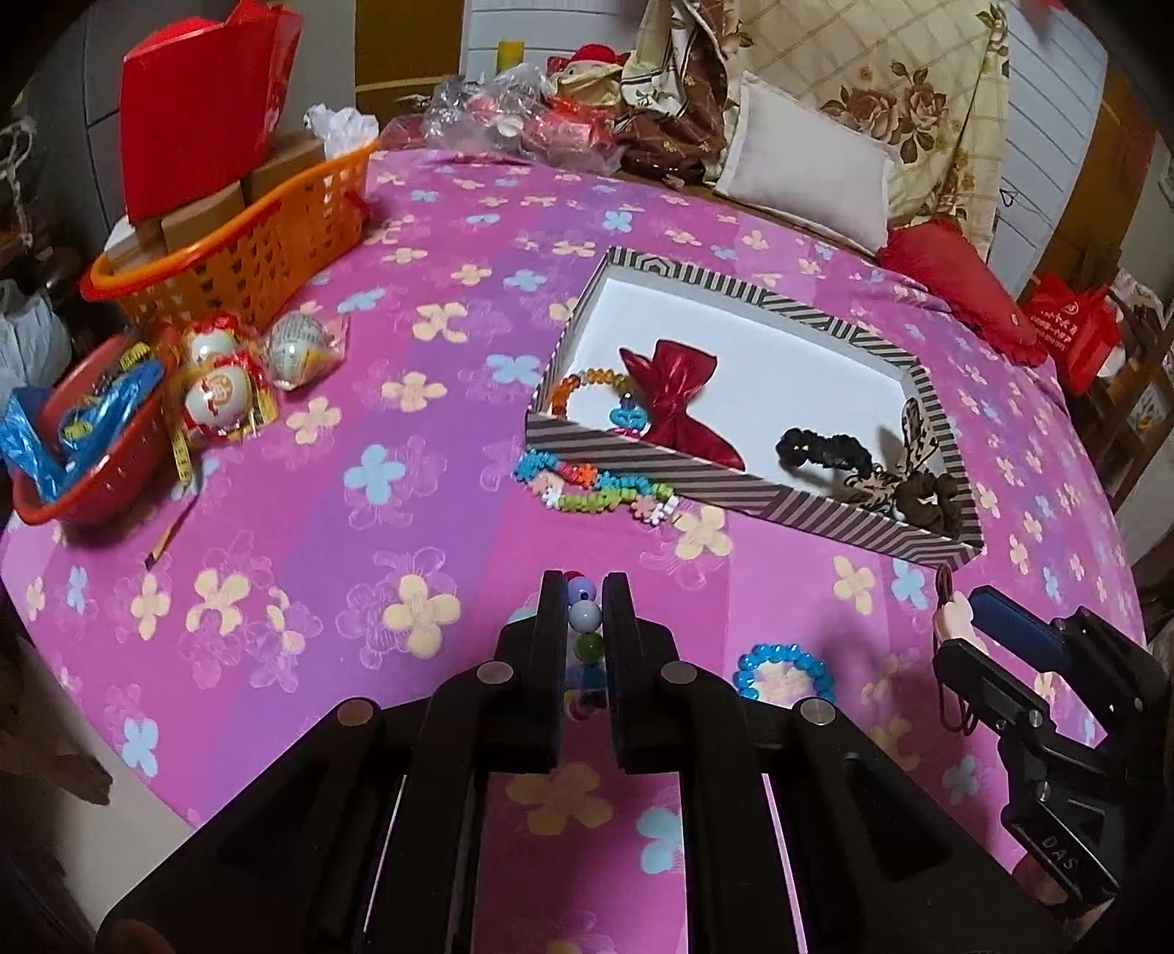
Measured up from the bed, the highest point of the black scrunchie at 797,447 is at 4 centimetres.
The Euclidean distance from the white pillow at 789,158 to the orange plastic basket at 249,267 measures 98 centimetres.
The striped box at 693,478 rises 3 centimetres from the bed.
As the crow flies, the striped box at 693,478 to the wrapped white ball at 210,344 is 34 centimetres.
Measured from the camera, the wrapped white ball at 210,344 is 24 centimetres away.
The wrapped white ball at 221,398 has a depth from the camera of 23 centimetres.
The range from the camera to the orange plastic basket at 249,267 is 26 centimetres.
